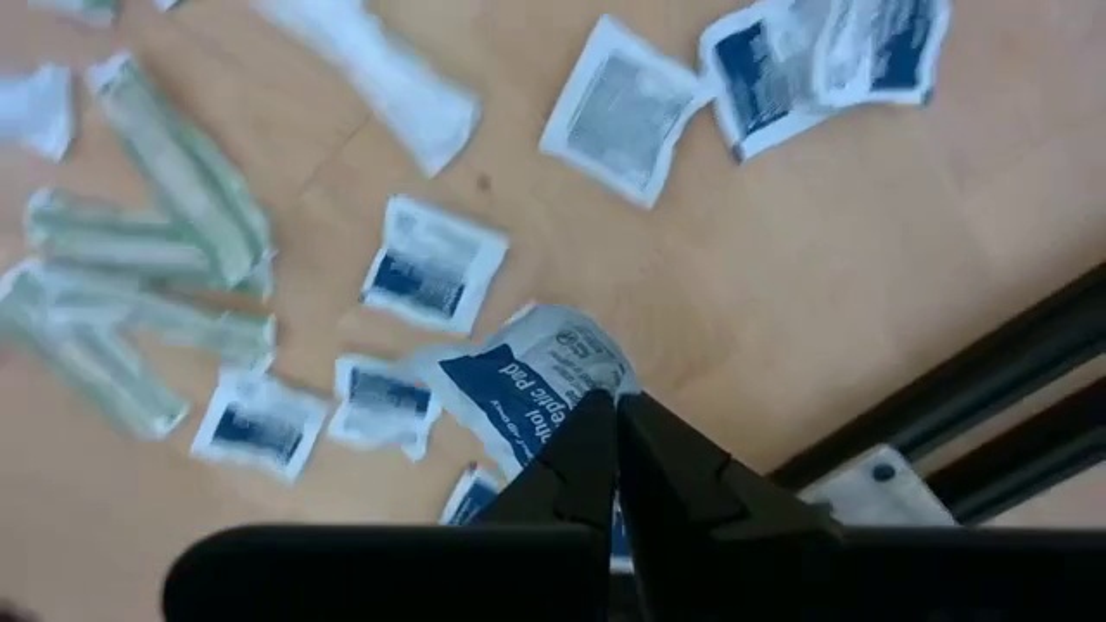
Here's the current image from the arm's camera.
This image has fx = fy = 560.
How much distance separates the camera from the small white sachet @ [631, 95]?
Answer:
19.9 cm
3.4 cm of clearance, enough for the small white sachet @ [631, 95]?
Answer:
no
